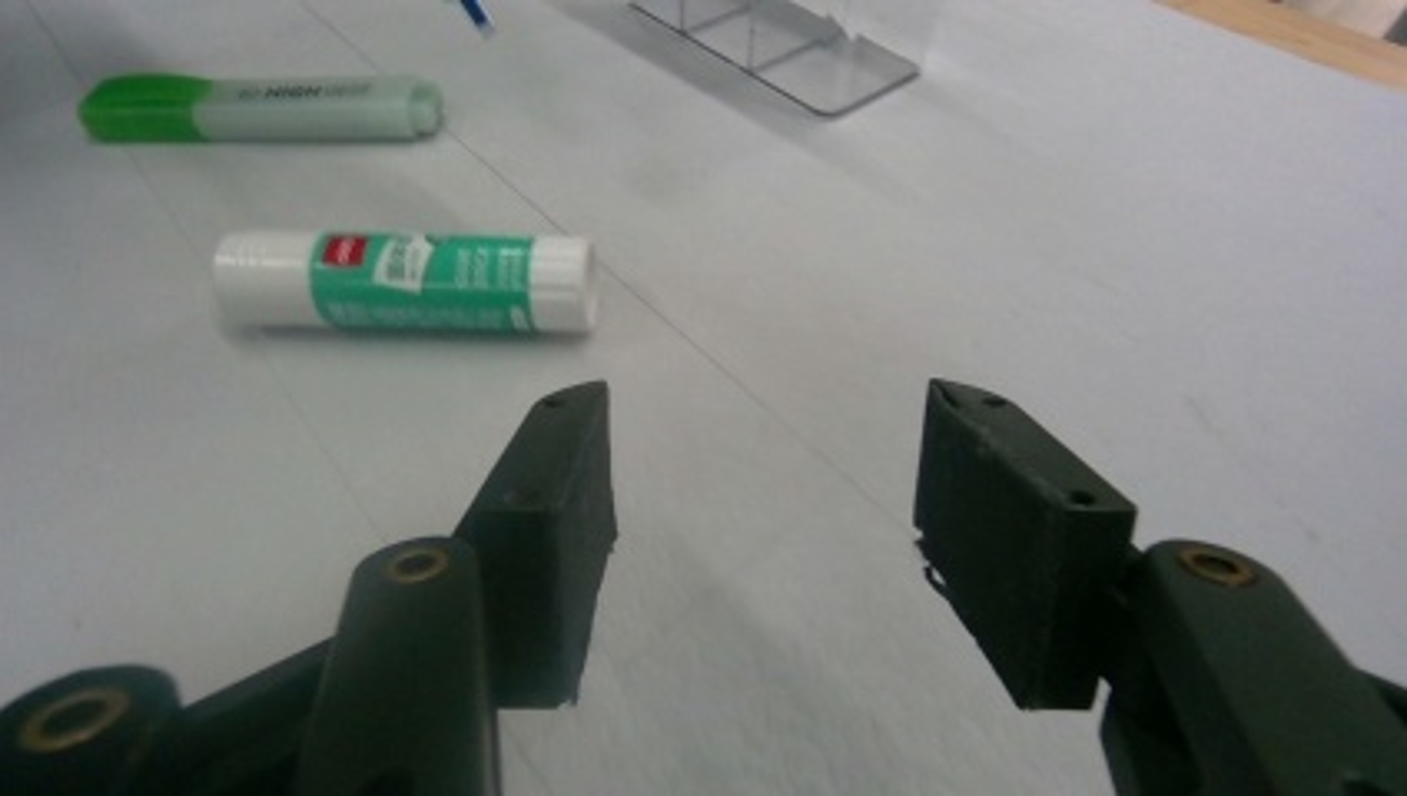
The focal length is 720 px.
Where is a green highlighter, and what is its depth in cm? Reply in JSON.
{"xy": [187, 107], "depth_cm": 24.4}
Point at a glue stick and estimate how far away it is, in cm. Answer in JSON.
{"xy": [350, 280], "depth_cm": 18.1}
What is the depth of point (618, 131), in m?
0.260
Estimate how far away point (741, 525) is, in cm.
16.6
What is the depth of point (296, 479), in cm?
17.1
